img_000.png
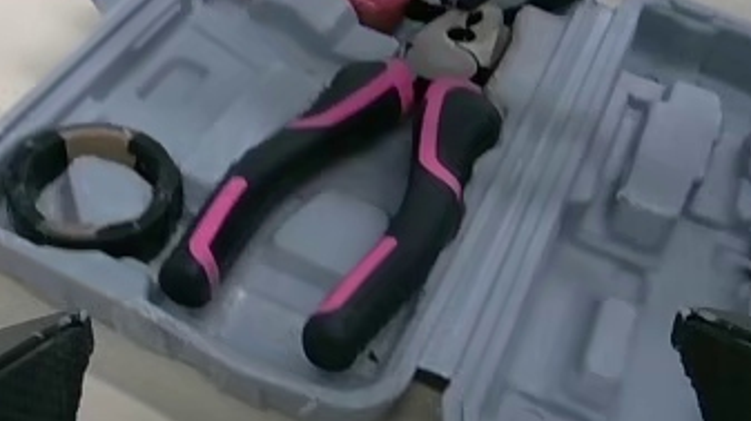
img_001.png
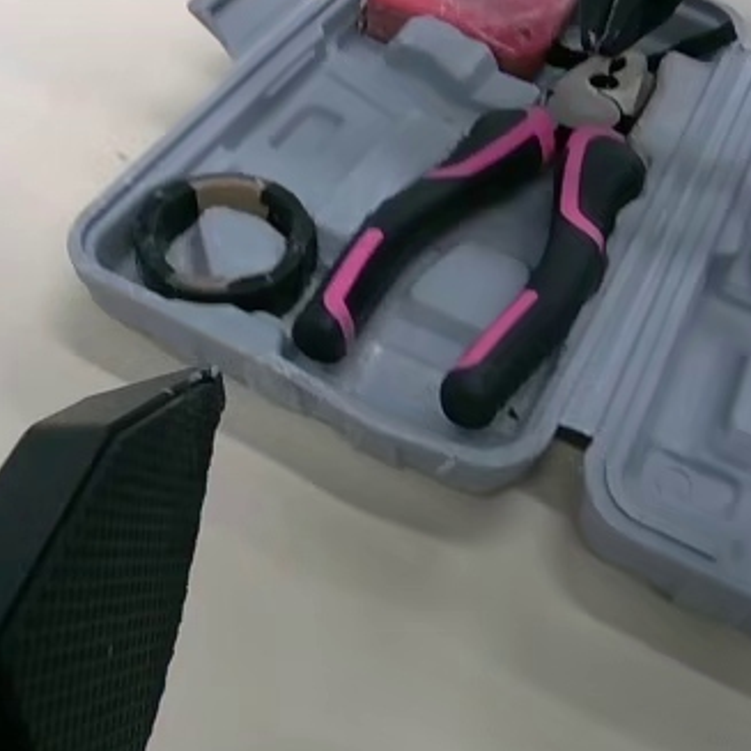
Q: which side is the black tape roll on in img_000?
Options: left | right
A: left
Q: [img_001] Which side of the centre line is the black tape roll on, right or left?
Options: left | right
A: left
